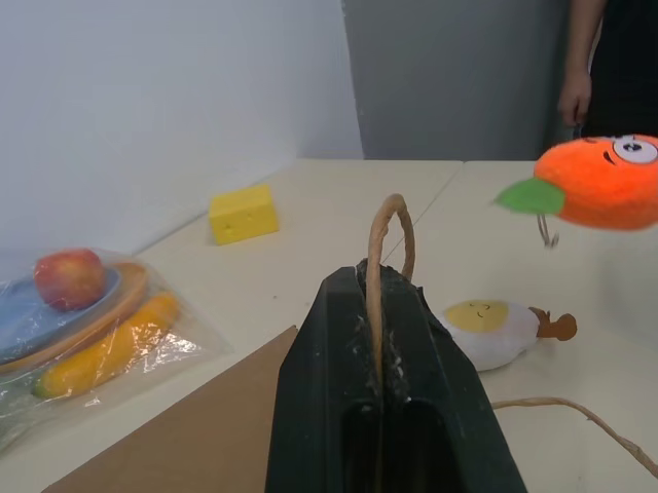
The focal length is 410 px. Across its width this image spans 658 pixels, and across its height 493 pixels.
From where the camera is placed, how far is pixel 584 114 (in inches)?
36.68

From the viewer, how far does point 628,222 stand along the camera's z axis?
22.2 centimetres

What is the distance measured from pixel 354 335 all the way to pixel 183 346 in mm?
375

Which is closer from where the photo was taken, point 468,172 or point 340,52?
point 468,172

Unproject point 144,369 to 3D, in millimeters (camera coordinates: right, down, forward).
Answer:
(-174, 114, 379)

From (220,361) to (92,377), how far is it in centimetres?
11.8

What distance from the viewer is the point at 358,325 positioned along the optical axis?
0.219 feet

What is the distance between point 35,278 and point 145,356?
0.605ft

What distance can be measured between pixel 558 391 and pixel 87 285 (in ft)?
1.55

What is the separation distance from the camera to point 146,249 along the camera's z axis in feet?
2.15

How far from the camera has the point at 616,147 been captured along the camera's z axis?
0.23 m

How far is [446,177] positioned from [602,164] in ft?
1.53

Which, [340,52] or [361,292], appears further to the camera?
[340,52]

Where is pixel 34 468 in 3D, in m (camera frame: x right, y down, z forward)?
(-0.228, 0.171, 0.311)

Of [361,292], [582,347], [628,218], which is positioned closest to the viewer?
[361,292]

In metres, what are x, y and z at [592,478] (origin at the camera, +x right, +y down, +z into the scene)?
(0.154, 0.134, 0.234)

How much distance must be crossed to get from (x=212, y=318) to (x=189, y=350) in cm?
5.5

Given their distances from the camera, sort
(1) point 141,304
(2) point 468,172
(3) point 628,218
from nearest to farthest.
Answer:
(3) point 628,218 → (1) point 141,304 → (2) point 468,172

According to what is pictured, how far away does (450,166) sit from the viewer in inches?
28.48

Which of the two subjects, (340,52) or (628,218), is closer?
(628,218)

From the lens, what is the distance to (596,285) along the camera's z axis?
372mm

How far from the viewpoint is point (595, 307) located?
1.142 feet

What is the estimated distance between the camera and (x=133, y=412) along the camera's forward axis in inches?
13.48
